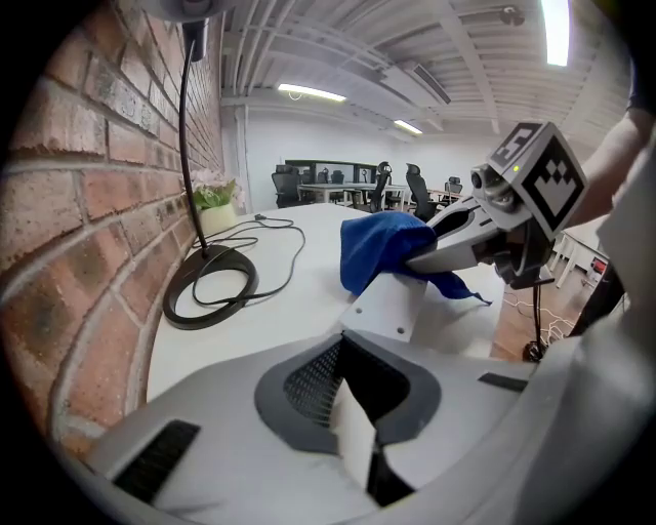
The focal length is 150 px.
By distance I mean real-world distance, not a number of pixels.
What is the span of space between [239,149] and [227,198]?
3.33m

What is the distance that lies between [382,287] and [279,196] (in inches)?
114.07

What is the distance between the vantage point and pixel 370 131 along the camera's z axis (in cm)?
403.6

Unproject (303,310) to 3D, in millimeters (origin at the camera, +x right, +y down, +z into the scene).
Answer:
(-41, 61, 165)

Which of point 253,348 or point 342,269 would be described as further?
point 342,269

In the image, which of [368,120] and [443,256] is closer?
[443,256]

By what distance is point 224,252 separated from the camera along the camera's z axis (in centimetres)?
24.3

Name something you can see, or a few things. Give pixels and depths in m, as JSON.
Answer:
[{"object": "power strip", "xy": [387, 301], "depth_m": 0.139}]

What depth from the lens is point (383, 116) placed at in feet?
11.68

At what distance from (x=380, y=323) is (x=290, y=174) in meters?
3.16

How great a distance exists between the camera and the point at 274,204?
339.4 centimetres

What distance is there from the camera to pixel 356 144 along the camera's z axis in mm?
3967

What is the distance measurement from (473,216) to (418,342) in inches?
5.31

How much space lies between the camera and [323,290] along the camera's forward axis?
7.69 inches

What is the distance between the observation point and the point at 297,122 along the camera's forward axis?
294.3 centimetres

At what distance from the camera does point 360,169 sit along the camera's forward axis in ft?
14.09

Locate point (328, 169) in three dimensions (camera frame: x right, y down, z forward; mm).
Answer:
(-336, -2323, 3862)

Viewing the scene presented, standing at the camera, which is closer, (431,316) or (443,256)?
(443,256)
